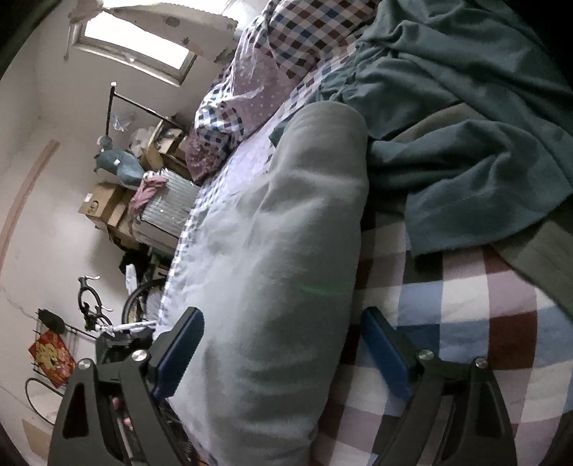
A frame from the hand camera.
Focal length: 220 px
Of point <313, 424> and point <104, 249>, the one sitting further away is point <104, 249>.
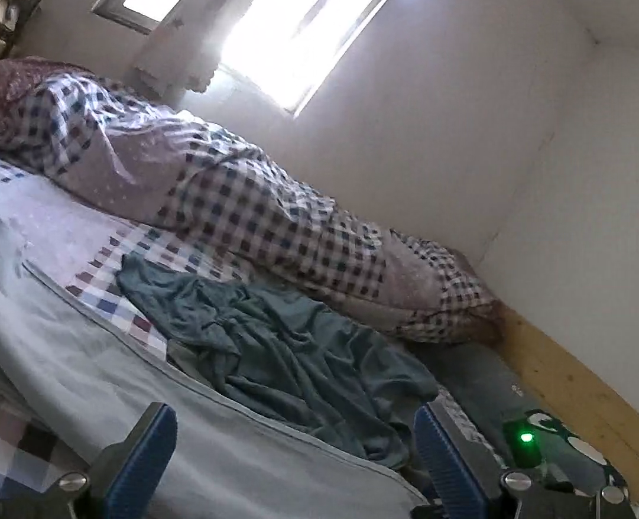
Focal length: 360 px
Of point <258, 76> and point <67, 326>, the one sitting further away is point <258, 76>.
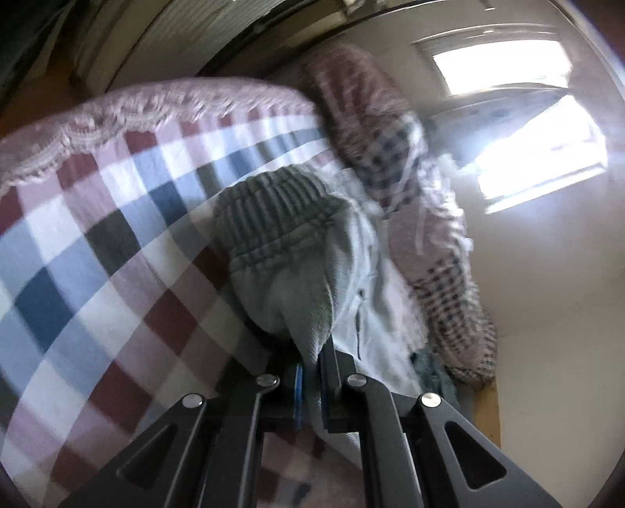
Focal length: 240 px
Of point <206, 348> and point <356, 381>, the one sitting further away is point <206, 348>.
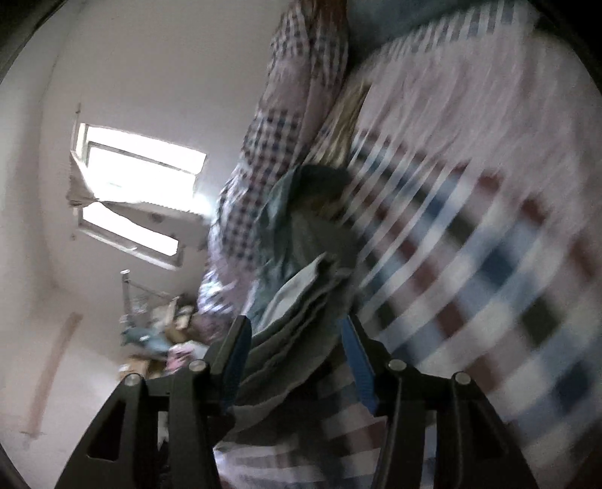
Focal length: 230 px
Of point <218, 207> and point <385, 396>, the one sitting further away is point <218, 207>.
